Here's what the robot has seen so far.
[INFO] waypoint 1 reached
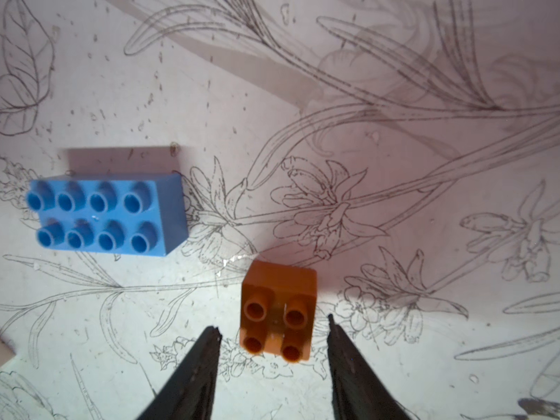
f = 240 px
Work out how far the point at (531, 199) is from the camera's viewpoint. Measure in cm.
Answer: roughly 9.3 cm
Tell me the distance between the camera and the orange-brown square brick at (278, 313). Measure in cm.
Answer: roughly 9.9 cm
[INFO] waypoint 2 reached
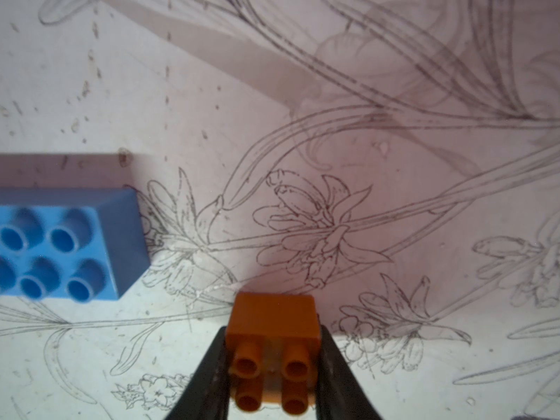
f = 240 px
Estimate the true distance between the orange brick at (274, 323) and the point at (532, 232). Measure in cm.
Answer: roughly 9.3 cm
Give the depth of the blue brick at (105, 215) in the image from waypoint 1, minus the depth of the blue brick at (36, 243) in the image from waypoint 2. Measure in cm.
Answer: 2.9 cm
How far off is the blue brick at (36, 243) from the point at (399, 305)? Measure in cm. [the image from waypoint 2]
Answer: roughly 12.8 cm
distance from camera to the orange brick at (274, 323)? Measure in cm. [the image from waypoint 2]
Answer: roughly 8.4 cm
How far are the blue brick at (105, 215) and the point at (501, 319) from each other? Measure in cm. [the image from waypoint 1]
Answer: roughly 17.7 cm
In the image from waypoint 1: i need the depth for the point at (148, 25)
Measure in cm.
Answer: roughly 9.5 cm
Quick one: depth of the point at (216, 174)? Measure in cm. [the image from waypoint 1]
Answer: roughly 10.8 cm
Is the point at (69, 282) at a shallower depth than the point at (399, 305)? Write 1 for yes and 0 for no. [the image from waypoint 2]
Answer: 1
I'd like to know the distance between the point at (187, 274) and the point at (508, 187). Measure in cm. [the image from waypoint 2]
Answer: roughly 11.8 cm
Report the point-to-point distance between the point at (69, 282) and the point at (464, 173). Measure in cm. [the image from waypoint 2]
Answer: roughly 12.9 cm
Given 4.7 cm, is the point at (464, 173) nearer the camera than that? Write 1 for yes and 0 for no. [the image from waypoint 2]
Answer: 0
